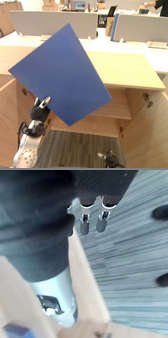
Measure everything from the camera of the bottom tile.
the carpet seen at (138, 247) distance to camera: 59.7 centimeters
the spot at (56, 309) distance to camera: 7.6 centimeters
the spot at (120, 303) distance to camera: 72.8 centimeters
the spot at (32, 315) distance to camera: 37.9 centimeters
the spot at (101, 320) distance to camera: 74.2 centimeters
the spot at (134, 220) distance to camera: 57.0 centimeters
